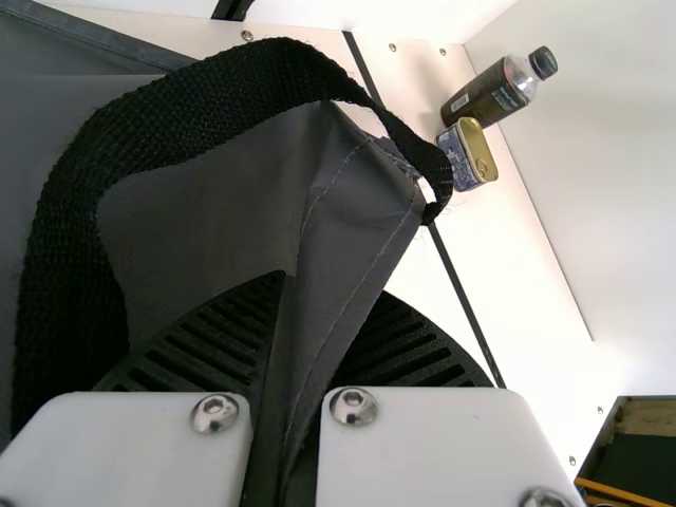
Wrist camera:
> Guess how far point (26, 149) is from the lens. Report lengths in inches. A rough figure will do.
10 inches
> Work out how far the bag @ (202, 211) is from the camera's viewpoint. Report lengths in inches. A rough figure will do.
12 inches
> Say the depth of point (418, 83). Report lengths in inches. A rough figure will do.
25 inches
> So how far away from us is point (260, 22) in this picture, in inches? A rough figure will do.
18 inches
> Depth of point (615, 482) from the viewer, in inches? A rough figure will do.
67 inches
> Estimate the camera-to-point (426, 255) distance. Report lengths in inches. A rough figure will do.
20 inches
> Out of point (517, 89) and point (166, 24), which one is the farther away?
Point (517, 89)
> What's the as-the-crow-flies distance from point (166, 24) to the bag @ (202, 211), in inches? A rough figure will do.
8 inches
